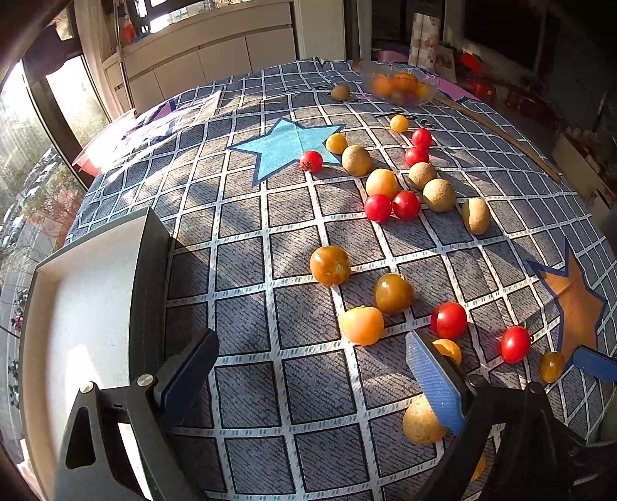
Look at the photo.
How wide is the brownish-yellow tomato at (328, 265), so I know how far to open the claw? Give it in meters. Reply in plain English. That'd be about 0.022 meters.
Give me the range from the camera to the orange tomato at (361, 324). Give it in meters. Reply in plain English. Approximately 0.113 meters.
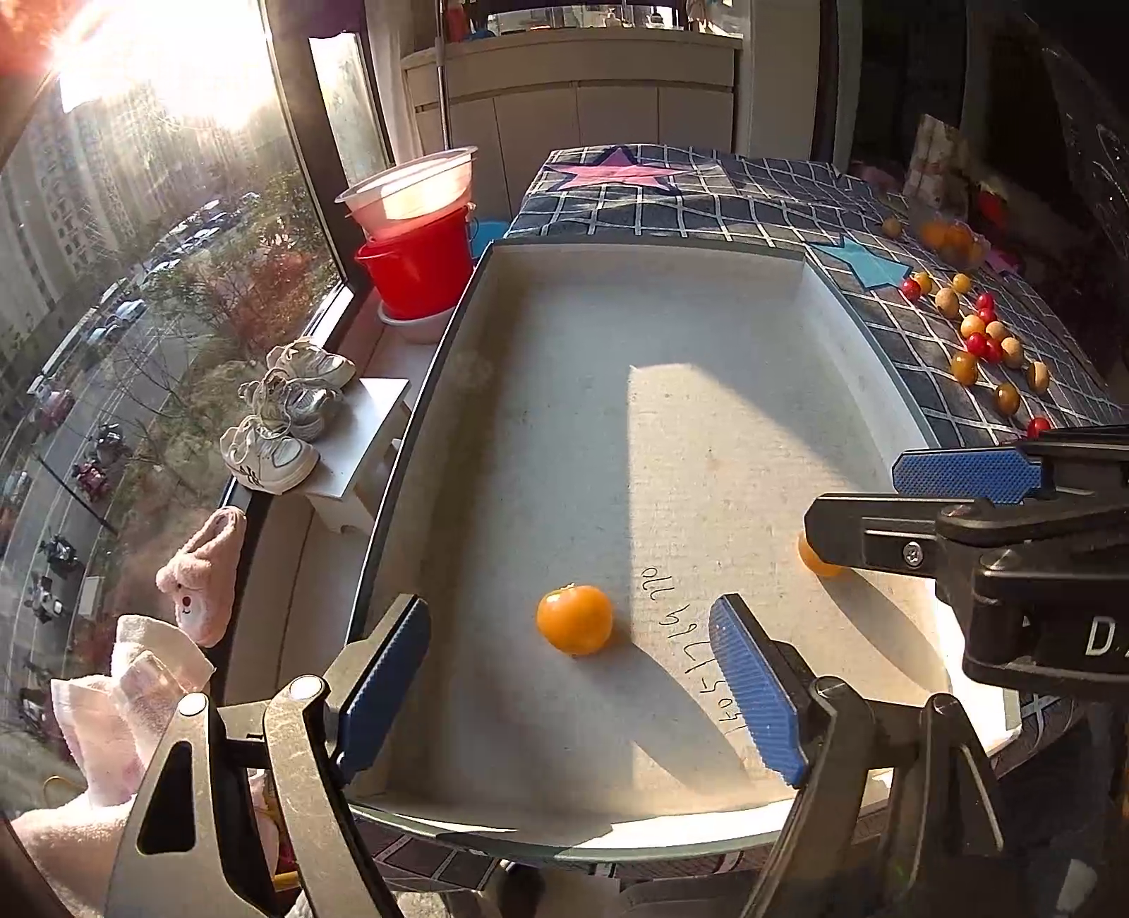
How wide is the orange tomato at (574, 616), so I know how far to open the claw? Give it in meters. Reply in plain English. That'd be about 0.022 meters.
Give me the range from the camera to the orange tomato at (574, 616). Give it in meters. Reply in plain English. Approximately 0.118 meters.
